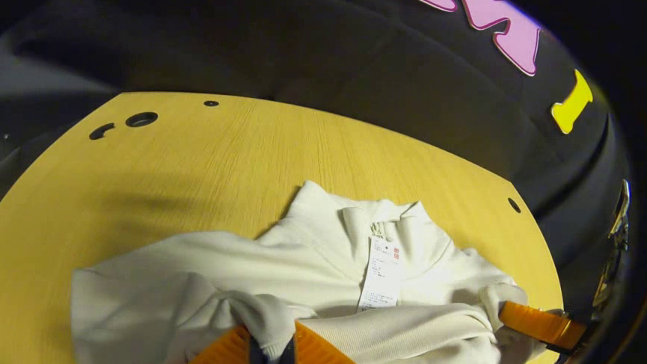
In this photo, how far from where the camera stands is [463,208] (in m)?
0.360

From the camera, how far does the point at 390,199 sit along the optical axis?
30.7 centimetres

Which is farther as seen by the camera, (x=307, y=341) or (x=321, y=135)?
(x=321, y=135)

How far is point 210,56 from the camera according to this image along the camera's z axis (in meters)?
0.325

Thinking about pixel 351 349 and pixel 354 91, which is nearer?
pixel 351 349

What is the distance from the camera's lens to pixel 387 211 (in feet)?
0.878

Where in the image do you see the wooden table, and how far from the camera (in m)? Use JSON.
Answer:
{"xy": [200, 162], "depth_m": 0.248}

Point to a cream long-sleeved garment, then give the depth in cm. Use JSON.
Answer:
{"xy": [155, 297], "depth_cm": 11.2}

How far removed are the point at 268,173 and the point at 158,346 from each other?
223 millimetres

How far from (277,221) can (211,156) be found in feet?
0.413

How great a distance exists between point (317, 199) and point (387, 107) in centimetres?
29.6

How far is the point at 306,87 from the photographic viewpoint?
402mm

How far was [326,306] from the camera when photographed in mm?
159

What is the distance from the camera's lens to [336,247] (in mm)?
207

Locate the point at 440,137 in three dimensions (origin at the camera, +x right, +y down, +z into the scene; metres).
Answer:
(0.268, -0.123, 0.489)

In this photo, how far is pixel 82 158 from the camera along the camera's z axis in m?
0.194

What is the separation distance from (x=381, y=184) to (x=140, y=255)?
293mm

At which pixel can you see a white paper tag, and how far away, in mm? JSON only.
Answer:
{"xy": [381, 275], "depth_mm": 196}

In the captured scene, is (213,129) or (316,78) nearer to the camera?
(213,129)

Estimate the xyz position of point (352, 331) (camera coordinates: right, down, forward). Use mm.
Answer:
(25, 109, 129)
